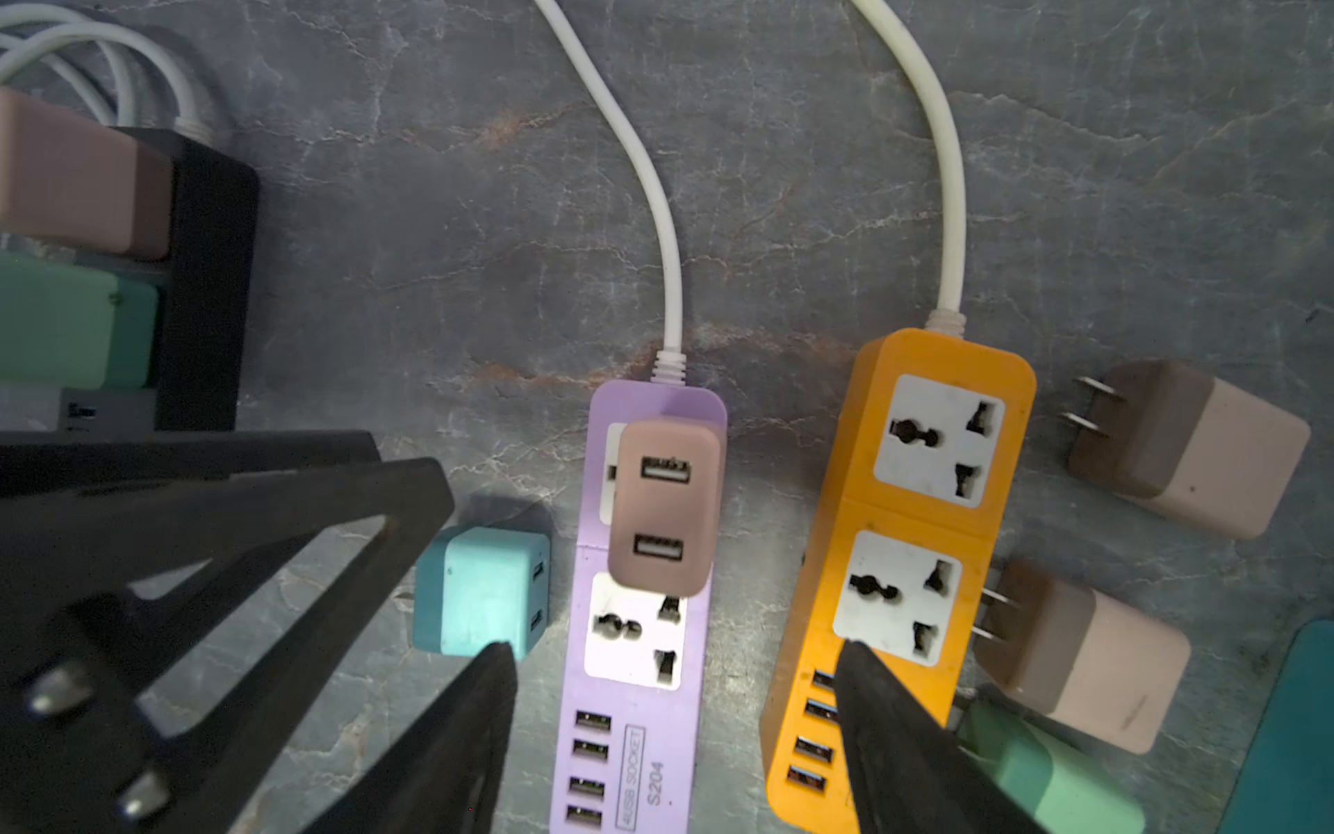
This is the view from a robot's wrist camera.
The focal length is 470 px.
- If the teal adapter and the pink-brown plug were towed in a line straight toward the camera, would the teal adapter be in front?
- no
- To touch the pink-brown plug, would the camera have to travel farther than the teal adapter is from it?
- no
- Cropping slivers off the image's upper edge, which object is lost sooner, the pink-brown plug or the purple power strip?
- the pink-brown plug
